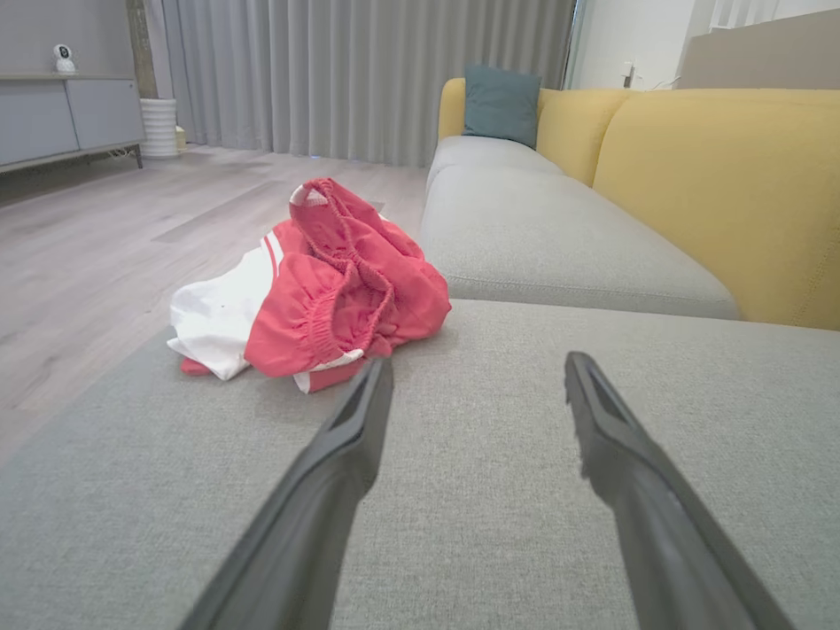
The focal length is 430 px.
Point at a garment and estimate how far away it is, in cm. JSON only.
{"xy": [332, 294], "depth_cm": 30.7}
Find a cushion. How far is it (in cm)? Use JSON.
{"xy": [501, 92], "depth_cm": 255.6}
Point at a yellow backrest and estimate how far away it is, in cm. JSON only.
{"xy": [833, 194], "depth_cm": 62.0}
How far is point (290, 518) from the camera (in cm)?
6.4
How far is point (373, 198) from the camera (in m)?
2.476
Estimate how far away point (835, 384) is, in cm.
39.2
